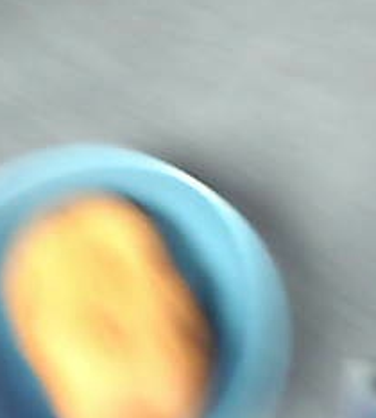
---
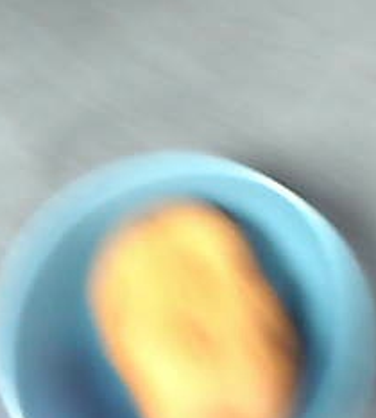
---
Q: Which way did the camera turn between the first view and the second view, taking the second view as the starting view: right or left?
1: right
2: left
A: 1
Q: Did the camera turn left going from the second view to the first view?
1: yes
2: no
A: 2
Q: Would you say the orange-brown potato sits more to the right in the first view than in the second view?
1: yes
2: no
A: 2
